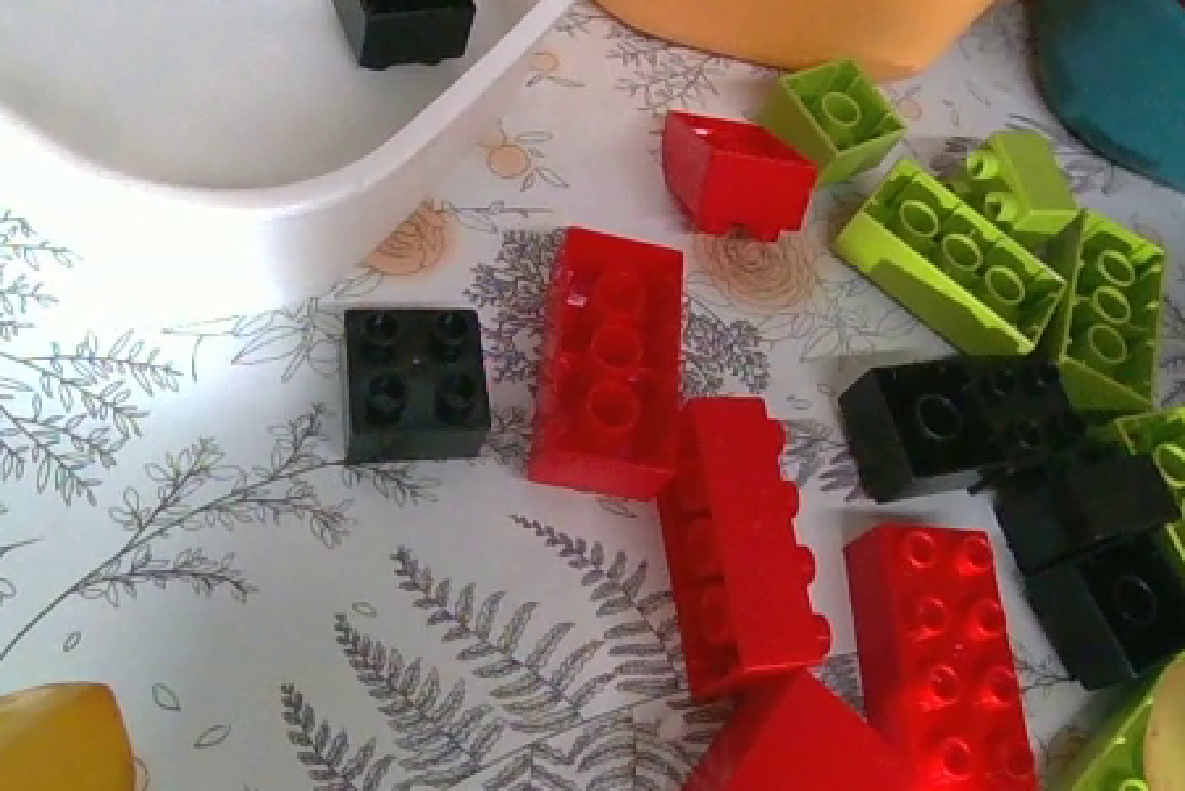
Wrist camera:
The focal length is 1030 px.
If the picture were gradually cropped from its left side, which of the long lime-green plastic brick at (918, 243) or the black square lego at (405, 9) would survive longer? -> the long lime-green plastic brick
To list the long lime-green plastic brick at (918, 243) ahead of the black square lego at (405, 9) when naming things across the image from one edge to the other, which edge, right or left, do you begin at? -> right
